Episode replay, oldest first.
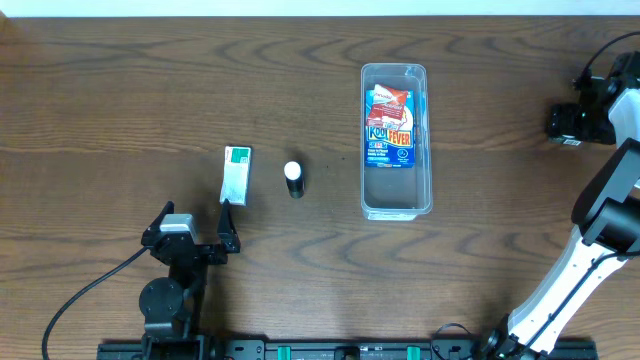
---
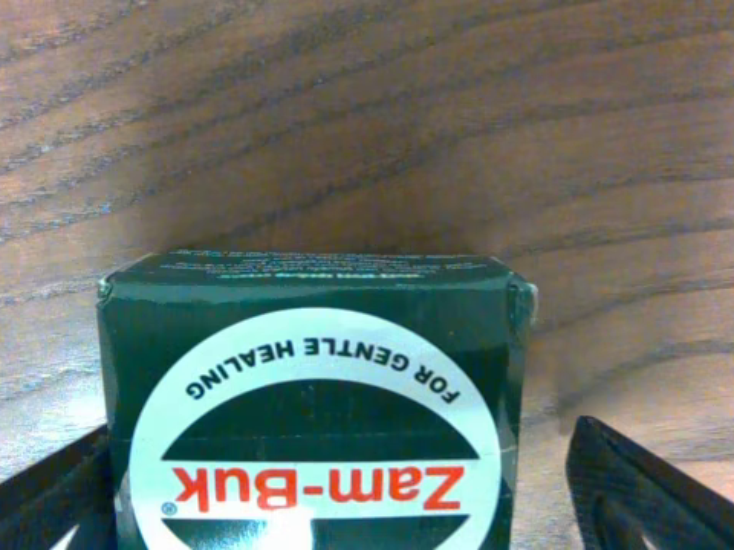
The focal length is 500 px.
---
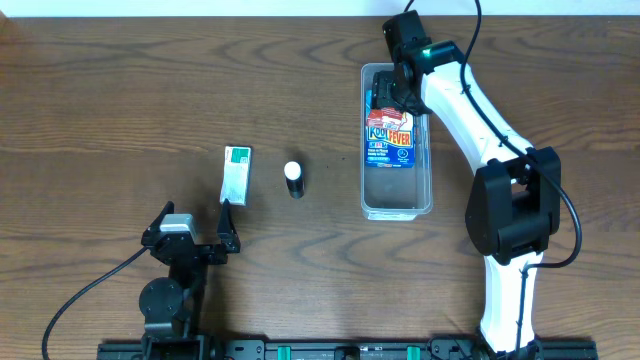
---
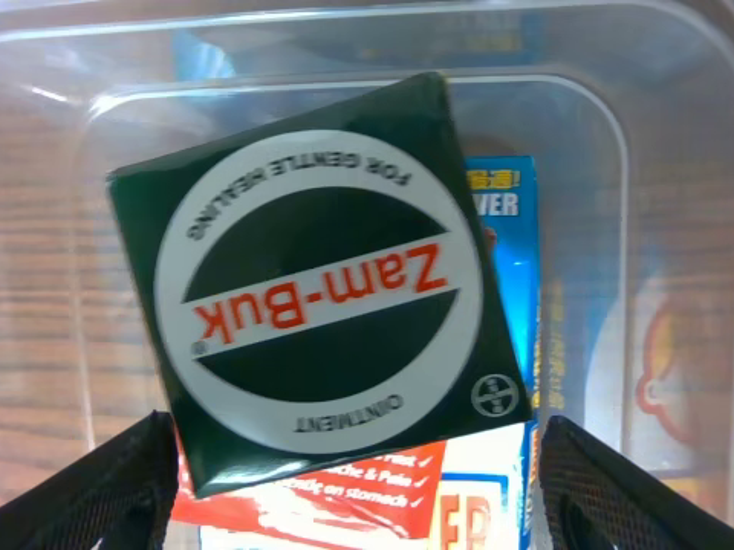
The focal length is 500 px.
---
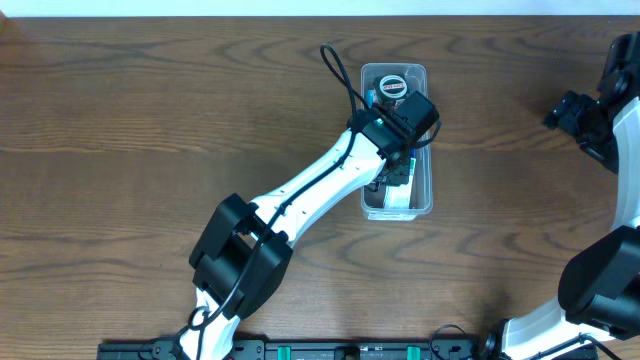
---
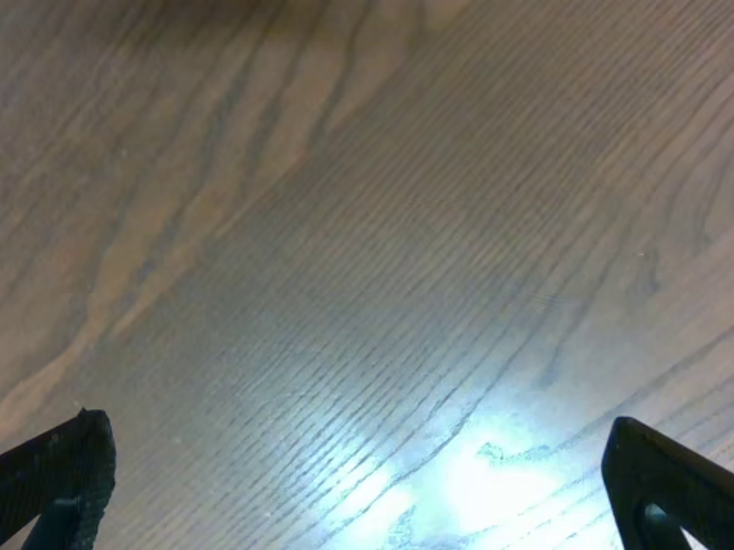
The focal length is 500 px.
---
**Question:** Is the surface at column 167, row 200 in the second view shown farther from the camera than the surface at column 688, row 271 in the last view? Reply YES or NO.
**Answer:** NO

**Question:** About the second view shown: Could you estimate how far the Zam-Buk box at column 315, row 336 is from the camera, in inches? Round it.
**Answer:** 3

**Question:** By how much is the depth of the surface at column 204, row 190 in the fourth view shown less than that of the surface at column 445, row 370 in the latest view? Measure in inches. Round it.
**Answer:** 7

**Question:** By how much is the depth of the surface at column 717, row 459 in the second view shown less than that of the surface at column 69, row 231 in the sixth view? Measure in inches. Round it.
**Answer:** 5

